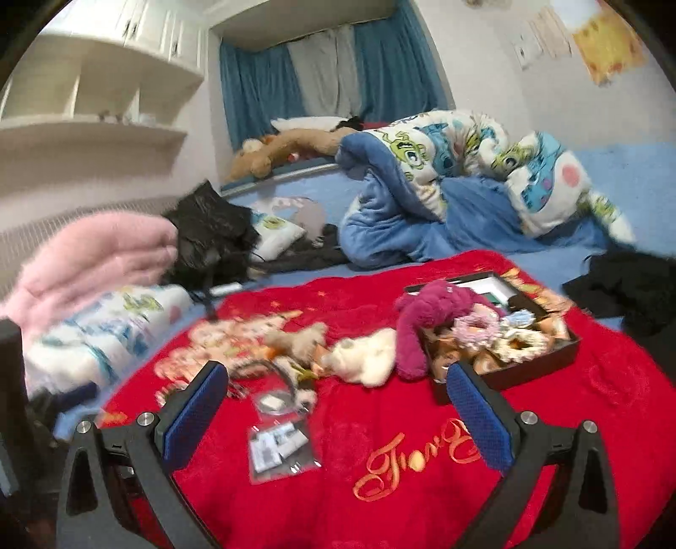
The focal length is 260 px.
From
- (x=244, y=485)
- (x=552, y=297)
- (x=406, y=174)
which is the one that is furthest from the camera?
(x=406, y=174)

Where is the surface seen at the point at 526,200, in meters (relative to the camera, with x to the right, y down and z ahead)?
(0.667, -0.302, 0.699)

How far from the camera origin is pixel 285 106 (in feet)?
5.75

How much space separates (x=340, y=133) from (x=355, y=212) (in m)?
0.51

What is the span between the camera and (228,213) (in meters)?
1.26

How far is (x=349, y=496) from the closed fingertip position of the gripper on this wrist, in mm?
157

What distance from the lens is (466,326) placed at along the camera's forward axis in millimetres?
294

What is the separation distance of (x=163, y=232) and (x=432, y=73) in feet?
5.74

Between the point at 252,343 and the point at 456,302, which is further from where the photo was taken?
the point at 252,343

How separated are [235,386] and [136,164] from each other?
1.67m

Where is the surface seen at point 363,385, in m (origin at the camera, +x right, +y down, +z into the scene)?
(0.036, 0.132, 0.327)

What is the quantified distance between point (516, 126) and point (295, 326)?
5.065ft

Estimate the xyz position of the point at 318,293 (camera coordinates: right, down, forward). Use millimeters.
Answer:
(-50, 20, 734)

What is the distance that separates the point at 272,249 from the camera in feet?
4.18

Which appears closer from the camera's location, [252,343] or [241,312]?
[252,343]

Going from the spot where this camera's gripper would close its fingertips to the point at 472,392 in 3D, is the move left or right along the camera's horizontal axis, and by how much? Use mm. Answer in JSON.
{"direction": "right", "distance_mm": 49}

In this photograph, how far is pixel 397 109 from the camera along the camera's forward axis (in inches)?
64.39

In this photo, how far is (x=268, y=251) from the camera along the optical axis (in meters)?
1.26

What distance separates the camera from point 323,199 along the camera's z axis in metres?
1.37

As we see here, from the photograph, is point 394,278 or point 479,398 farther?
point 394,278

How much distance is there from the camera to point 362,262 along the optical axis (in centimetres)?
89.3

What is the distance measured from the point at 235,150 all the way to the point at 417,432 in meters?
1.92

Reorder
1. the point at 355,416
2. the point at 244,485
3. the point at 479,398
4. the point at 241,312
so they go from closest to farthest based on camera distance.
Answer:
1. the point at 479,398
2. the point at 244,485
3. the point at 355,416
4. the point at 241,312

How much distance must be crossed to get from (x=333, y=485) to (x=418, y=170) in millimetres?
911

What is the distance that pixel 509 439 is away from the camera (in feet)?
0.18

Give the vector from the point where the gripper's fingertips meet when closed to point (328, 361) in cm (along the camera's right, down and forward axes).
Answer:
(-1.3, 7.1, 22.9)

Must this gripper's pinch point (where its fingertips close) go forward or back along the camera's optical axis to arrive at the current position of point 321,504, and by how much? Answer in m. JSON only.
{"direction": "forward", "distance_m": 0.040}
